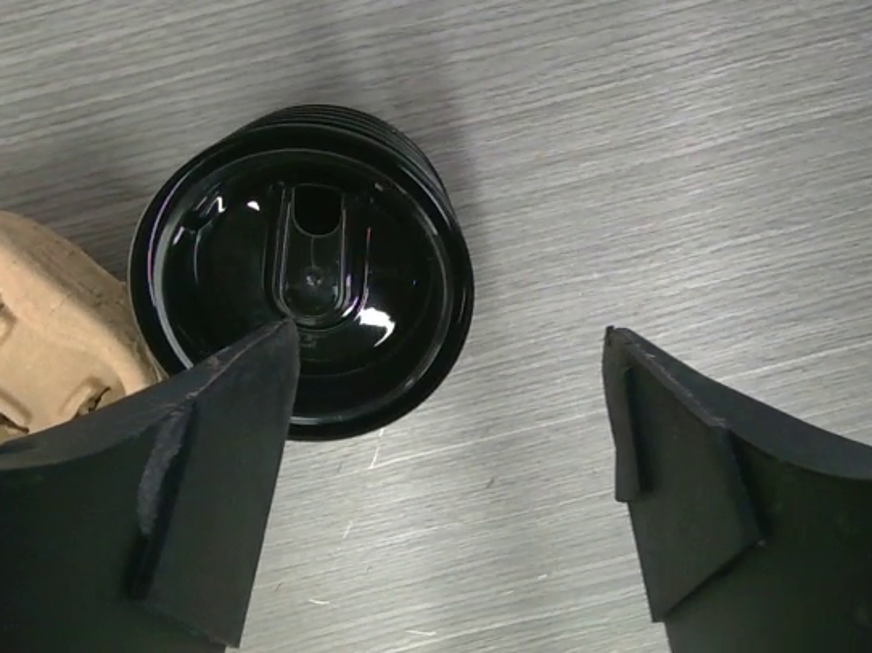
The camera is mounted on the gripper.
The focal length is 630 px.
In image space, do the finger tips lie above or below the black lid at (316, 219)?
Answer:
below
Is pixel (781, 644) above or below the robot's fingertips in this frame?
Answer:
below
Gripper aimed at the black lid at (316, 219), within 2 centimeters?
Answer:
no
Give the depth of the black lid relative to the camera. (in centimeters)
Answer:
17.4 centimeters
